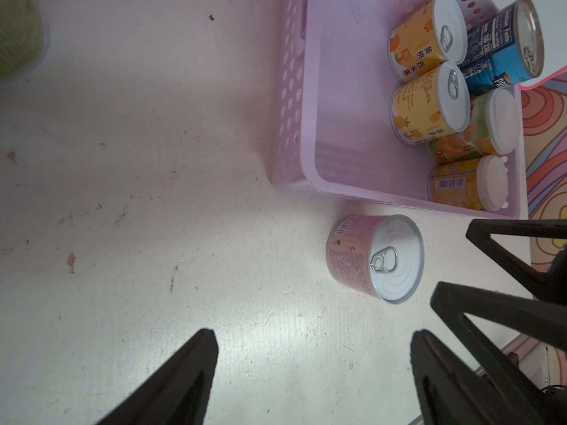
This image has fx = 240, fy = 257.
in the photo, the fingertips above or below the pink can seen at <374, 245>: below
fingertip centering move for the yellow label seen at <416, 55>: right by 12cm, then up by 11cm
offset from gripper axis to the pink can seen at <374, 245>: right by 5cm, then down by 3cm
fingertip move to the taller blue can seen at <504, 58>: right by 22cm, then up by 11cm, then forward by 25cm
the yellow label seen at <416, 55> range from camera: 28cm
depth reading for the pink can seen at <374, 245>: 20cm
